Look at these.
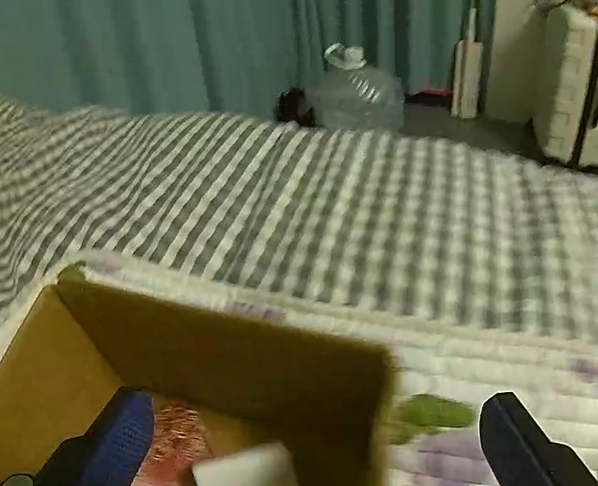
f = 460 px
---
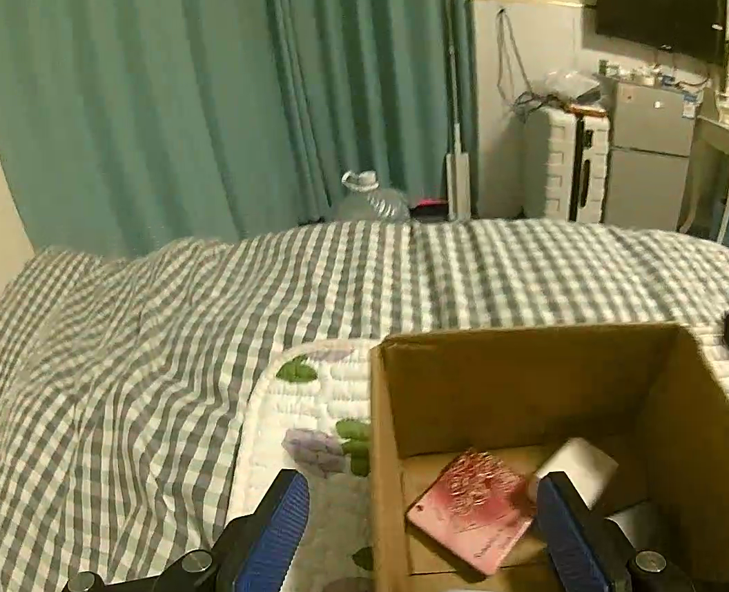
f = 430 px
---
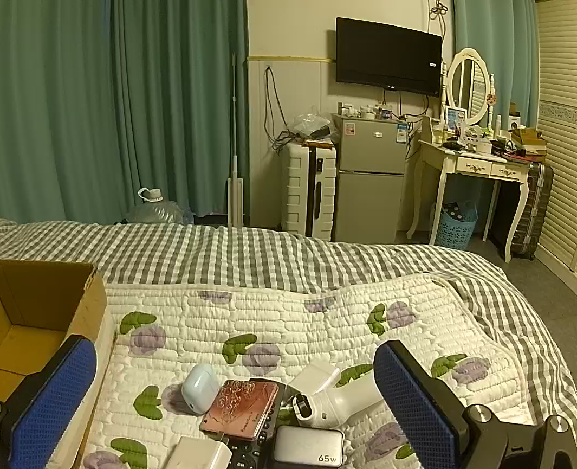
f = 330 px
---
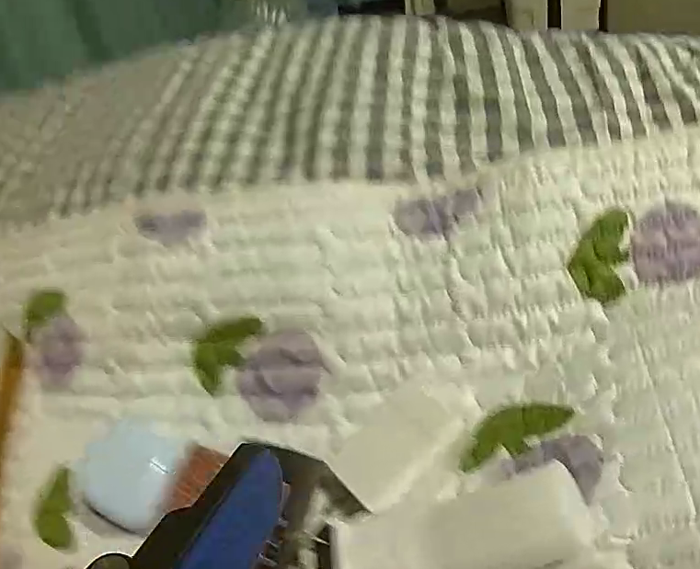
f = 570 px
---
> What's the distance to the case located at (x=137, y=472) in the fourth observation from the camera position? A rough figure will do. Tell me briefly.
0.25 meters or so.
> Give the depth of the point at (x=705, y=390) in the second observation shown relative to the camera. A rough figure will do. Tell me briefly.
That's 0.17 meters.
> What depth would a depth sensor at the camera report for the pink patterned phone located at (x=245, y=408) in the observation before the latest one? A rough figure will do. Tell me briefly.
Roughly 0.30 meters from the viewpoint.
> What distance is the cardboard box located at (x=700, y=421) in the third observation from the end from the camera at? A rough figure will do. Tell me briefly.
I'd estimate 0.18 meters.
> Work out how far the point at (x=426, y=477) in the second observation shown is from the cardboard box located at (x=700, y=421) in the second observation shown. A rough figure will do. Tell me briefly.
About 0.18 meters.
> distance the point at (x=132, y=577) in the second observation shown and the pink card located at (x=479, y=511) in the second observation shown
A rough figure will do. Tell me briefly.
Looks like 0.22 meters.
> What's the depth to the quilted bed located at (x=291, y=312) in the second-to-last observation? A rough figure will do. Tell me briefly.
The depth is 0.43 meters.
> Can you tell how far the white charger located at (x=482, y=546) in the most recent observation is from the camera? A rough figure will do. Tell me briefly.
Maybe 0.17 meters.
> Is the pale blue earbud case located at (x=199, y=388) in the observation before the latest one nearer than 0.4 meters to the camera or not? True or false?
true
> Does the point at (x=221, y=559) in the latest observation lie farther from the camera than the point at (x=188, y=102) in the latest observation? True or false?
false
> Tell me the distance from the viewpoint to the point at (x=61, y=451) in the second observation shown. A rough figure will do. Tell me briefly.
It's about 0.27 meters away.
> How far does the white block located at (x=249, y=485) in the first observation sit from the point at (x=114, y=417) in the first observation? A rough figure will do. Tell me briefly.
It comes to 0.15 meters.
